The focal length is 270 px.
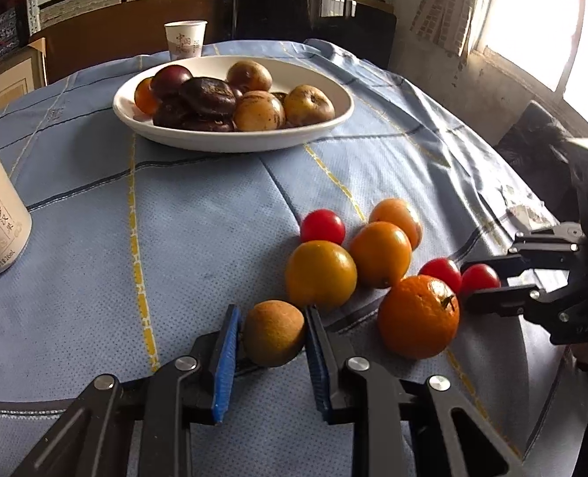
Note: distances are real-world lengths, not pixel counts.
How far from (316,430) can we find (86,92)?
51.2 cm

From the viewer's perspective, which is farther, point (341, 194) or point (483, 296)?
point (341, 194)

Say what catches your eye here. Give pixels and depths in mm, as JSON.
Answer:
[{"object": "small brown fruit", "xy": [273, 338], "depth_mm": 100}, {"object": "blue checked tablecloth", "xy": [187, 230], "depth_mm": 160}, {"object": "paper cup", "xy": [185, 38], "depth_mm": 327}, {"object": "smooth yellow-orange fruit", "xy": [321, 274], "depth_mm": 123}]

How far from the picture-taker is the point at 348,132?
0.281 m

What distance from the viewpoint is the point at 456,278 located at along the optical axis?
147mm

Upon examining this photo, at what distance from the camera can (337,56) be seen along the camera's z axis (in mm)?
501

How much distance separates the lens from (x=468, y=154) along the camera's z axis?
12.72 inches

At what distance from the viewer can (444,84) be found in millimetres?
1183

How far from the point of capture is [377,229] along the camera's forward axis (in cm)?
14.7

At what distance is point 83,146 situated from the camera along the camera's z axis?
0.200 metres

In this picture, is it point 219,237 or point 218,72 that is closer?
point 219,237

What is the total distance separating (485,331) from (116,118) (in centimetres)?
40.3

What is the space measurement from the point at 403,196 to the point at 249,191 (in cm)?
13.6

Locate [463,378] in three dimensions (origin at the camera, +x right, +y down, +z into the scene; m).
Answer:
(0.107, 0.084, 0.126)

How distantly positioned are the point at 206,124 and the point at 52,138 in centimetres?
21.6

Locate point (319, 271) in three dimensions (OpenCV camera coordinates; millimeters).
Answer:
(12, 15, 124)

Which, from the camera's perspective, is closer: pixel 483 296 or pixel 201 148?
pixel 483 296

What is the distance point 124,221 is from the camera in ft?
0.509
